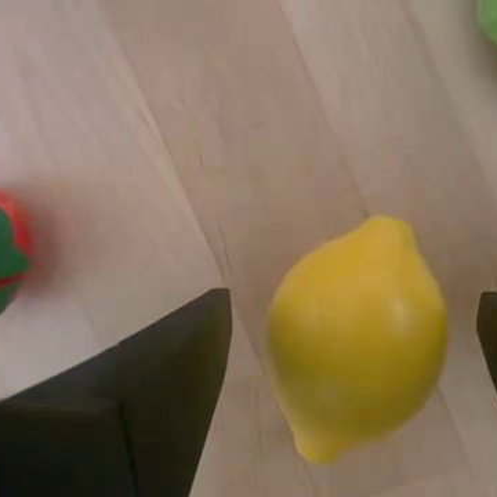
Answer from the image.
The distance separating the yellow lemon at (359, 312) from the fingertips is 1.7 centimeters.
